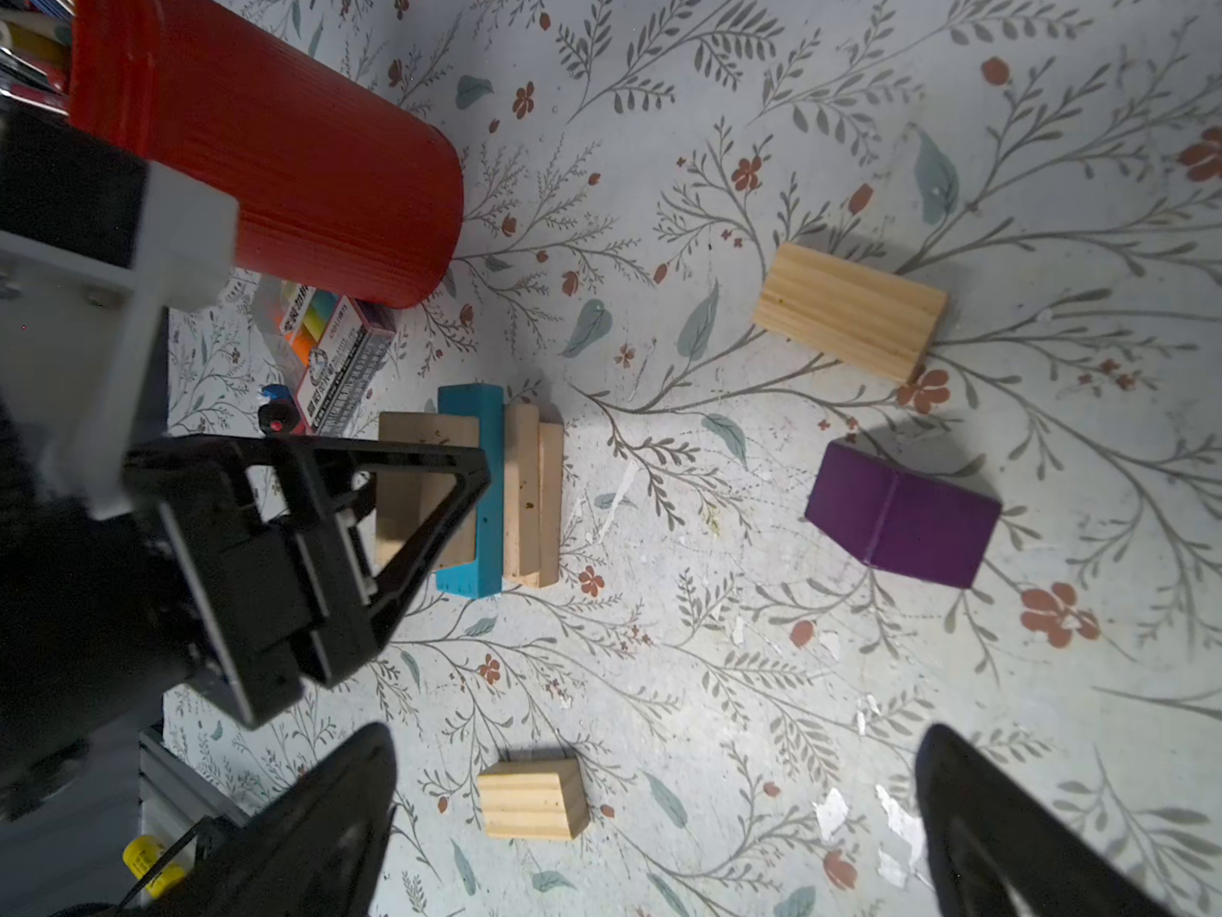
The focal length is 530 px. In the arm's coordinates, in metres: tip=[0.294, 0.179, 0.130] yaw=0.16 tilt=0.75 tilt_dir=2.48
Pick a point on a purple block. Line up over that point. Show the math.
Purple block: pixel (903, 516)
Spot straight below the gripper: (822, 612)
Error right in the picture: about 0.031 m
Error up in the picture: about 0.036 m
Picture right, in the arm's axes = (cos(yaw), sin(yaw)) = (cos(0.16), sin(0.16)) = (0.987, 0.159)
Picture up, in the arm's axes = (-sin(yaw), cos(yaw)) = (-0.159, 0.987)
Move = error right * picture right + error up * picture up = 0.031 * (0.987, 0.159) + 0.036 * (-0.159, 0.987) = (0.025, 0.040) m
Target = tip + move = (0.294, 0.179) + (0.025, 0.040) = (0.319, 0.219) m
Distance to move = sqrt(0.025^2 + 0.040^2) = 0.047 m
Lined up to begin with (within 0.02 m)? 0.047 >= 0.02, so no
